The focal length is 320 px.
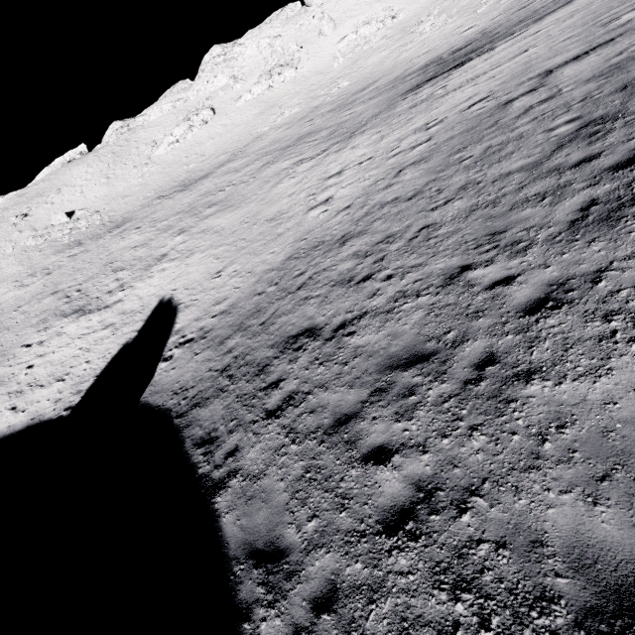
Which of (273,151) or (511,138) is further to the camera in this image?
(273,151)

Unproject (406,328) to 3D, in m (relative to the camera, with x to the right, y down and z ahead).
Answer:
(2.00, 0.26, 7.15)

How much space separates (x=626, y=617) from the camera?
2668 millimetres

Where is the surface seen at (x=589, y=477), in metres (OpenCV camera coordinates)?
(2.98, 1.75, 3.47)

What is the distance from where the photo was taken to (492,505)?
12.5ft

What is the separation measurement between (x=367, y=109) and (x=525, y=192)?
2465 cm

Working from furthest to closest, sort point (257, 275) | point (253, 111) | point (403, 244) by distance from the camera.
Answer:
1. point (253, 111)
2. point (257, 275)
3. point (403, 244)

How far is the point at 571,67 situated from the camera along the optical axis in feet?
38.3

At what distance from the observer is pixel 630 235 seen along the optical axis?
5.35 m

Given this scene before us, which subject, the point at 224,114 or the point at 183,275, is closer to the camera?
the point at 183,275

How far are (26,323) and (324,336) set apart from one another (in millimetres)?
30422

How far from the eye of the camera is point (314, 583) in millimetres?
4363

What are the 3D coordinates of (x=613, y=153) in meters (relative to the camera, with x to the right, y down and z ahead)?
(6.63, -3.67, 7.11)

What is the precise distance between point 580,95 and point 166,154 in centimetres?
5752

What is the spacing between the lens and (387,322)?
7.71 m

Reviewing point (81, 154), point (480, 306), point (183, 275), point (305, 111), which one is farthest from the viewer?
point (81, 154)

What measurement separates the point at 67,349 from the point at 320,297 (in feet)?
66.3

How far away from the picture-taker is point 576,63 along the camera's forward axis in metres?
11.7

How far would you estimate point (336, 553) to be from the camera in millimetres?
4488

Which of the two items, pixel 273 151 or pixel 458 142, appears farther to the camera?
pixel 273 151

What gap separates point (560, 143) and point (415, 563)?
1060 centimetres

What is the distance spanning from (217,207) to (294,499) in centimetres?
2744

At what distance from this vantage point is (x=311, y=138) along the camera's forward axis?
30125 mm
